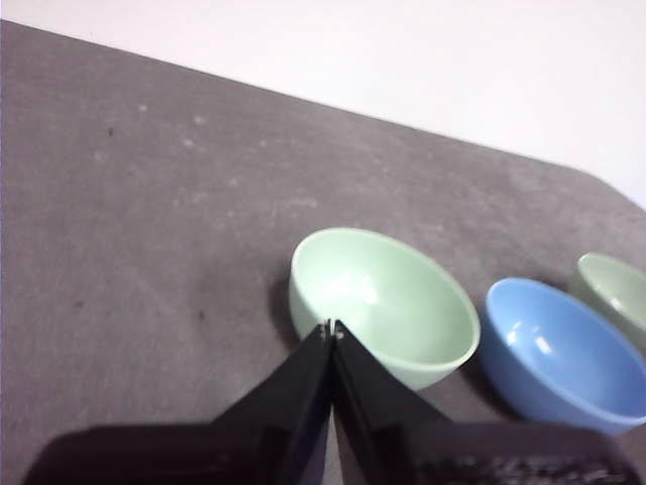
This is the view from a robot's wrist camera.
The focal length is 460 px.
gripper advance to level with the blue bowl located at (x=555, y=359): 23.6 cm
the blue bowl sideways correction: right 19.5 cm
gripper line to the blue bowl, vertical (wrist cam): down 16.4 cm
